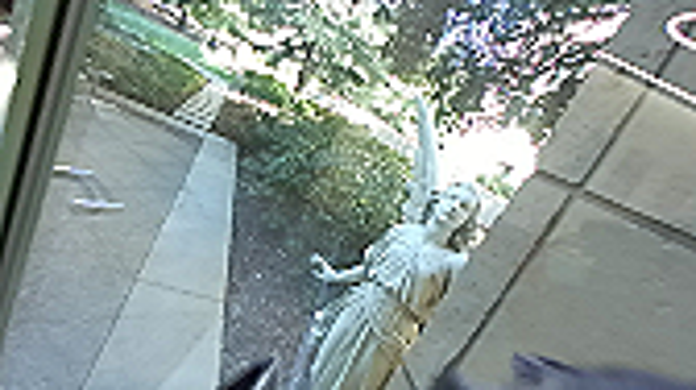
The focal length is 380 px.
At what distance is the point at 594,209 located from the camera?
0.46 metres

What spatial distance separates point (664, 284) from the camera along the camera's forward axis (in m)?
0.43

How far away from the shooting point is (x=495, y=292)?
1.748 feet

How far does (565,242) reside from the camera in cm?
46.9

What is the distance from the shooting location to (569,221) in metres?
0.47

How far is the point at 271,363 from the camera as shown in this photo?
0.12 meters

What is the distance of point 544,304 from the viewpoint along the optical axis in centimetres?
48.1

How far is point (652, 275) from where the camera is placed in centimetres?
43.6

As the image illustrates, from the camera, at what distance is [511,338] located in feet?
1.67
